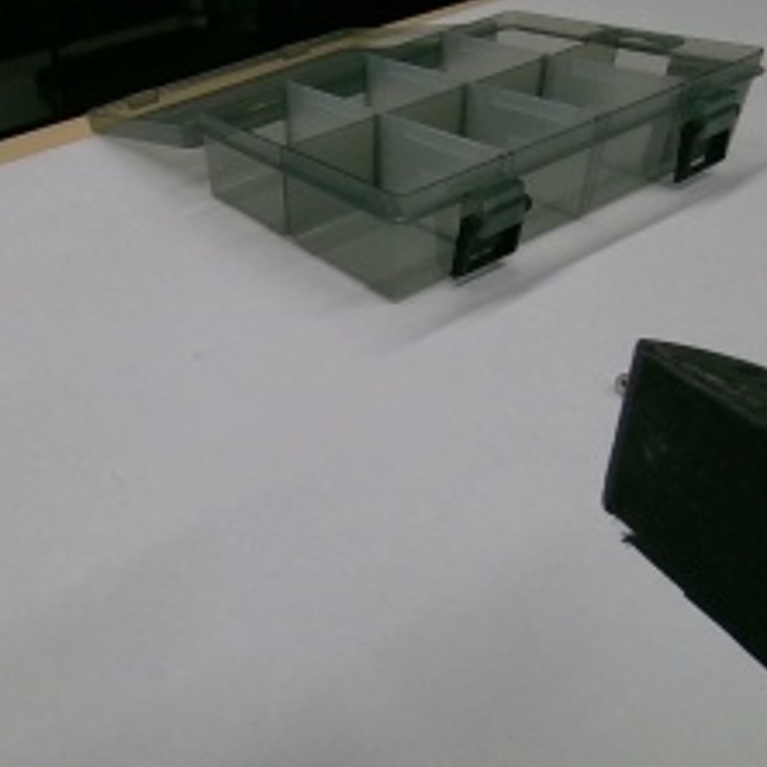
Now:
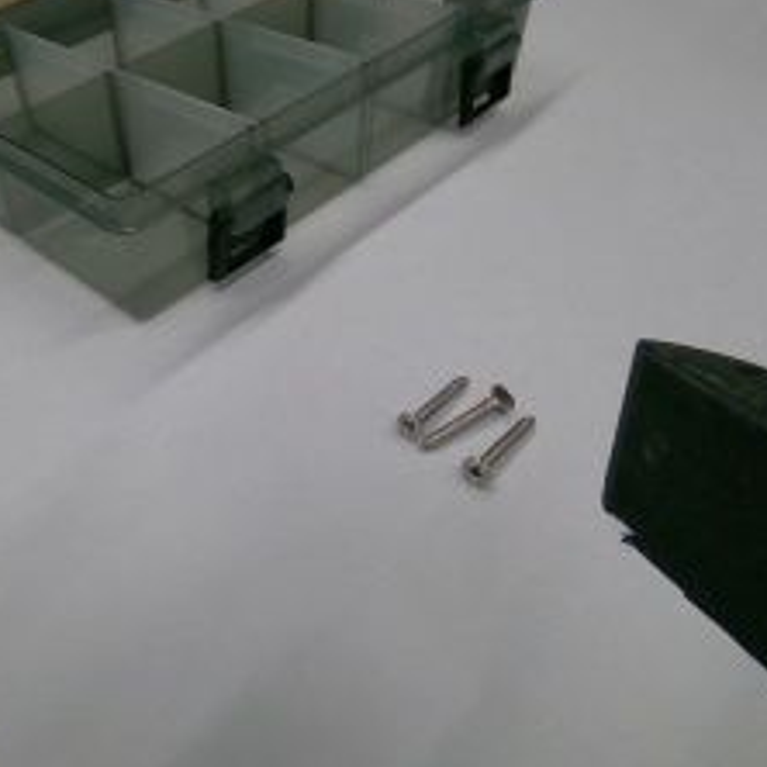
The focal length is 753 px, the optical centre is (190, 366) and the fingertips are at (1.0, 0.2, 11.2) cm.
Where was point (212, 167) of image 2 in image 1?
[467, 183]
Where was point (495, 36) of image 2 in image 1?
[717, 105]
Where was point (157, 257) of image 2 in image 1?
[411, 254]
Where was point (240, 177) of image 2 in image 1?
[490, 192]
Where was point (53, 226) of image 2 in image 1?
[323, 229]
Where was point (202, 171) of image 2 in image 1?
[458, 185]
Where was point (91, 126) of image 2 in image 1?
[354, 156]
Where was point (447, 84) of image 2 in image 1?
[666, 144]
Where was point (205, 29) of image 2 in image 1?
[454, 89]
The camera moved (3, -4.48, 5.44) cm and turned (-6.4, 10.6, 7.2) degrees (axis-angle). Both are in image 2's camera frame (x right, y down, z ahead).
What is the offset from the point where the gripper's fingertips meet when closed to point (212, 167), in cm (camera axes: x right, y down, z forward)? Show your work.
Same point in image 1: (467, 183)
Lens distortion: small
Without the rotation = (467, 183) rotated by (6.4, -10.6, -7.2) degrees = (295, 77)
Parallax in y = 77 - 167 = -90 px
Pixels from centre = 77 - 366 = -289 px
Depth = (focal length * move down - pixels from centre * move ahead) / parallax = (753 * (-4.48) - (-289) * 5.44) / (-90) = (-3373.44 - (-1572.16)) / (-90) = -1801.28 / (-90) = 20.0 cm
Right of the camera = (x - centre x) * depth / focal length = (212 - 190) * 20.0 / 753 = 0.6 cm
Down from the camera = (y - centre y) * depth / focal length = (167 - 366) * 20.0 / 753 = -5.3 cm
From the fingertips = (right, down, depth) - fingertips = (0.6, -5.3, 20.0) - (1.0, 0.2, 11.2) = (-0.4, -5.5, 8.8) cm
Would the fingertips close on that exact spot? no
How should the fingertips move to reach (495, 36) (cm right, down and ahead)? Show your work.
Same point in image 1: (717, 105)
Lens distortion: small
Without the rotation = (717, 105) rotated by (6.4, -10.6, -7.2) degrees = (512, -15)
Parallax in y = -15 - 36 = -51 px
Pixels from centre = -15 - 366 = -381 px
Depth = (focal length * move down - pixels from centre * move ahead) / parallax = (753 * (-4.48) - (-381) * 5.44) / (-51) = (-3373.44 - (-2072.64)) / (-51) = -1300.8 / (-51) = 25.5 cm
Right of the camera = (x - centre x) * depth / focal length = (495 - 190) * 25.5 / 753 = 10.3 cm
Down from the camera = (y - centre y) * depth / focal length = (36 - 366) * 25.5 / 753 = -11.2 cm
From the fingertips = (right, down, depth) - fingertips = (10.3, -11.2, 25.5) - (1.0, 0.2, 11.2) = (9.3, -11.4, 14.3) cm
Would the fingertips close on that exact spot? no
